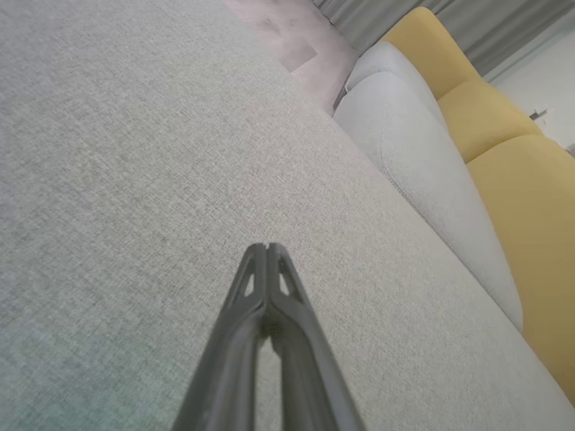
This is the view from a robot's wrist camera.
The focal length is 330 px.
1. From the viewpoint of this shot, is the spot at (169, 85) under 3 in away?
No
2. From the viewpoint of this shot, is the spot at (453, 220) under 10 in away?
No
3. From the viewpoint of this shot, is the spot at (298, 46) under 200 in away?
Yes
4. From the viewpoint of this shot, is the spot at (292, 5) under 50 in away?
No
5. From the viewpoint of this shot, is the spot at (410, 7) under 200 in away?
Yes
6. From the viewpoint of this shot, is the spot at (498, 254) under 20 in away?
No
